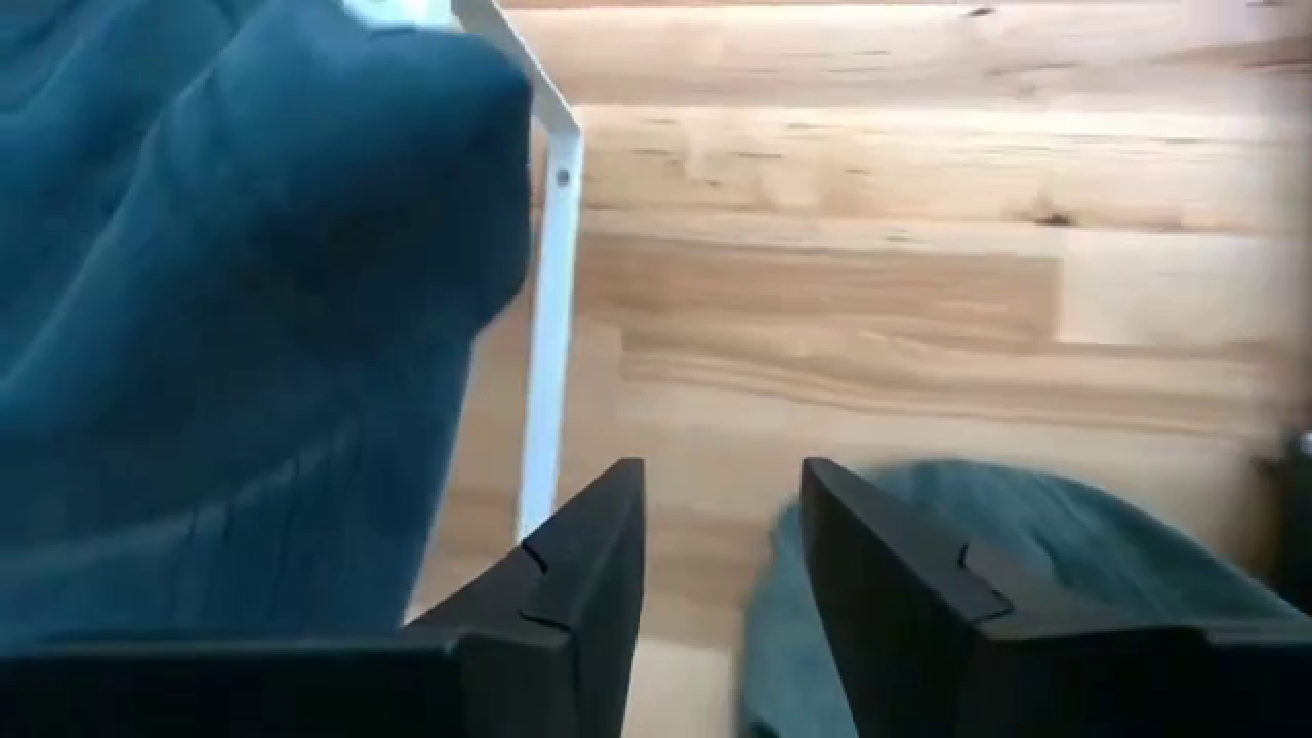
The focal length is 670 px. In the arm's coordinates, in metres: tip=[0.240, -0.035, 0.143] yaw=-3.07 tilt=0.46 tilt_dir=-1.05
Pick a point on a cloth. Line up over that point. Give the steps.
Cloth: at (267, 154)
Going straight down, the gripper lands at: (779, 437)
Error right in the image: about -0.079 m
Error up in the image: about 0.057 m
Image right, in the arm's axes = (cos(yaw), sin(yaw)) = (cos(-3.07), sin(-3.07)) = (-0.997, -0.072)
Image up, in the arm's axes = (-sin(yaw), cos(yaw)) = (0.072, -0.997)
Move = error right * image right + error up * image up = -0.079 * (-0.997, -0.072) + 0.057 * (0.072, -0.997) = (0.083, -0.051) m
New position = tip + move = (0.240, -0.035) + (0.083, -0.051) = (0.323, -0.086) m
Distance to move = sqrt(0.083^2 + (-0.051)^2) = 0.097 m
Lined up already (within 0.02 m)? 0.097 >= 0.02, so no
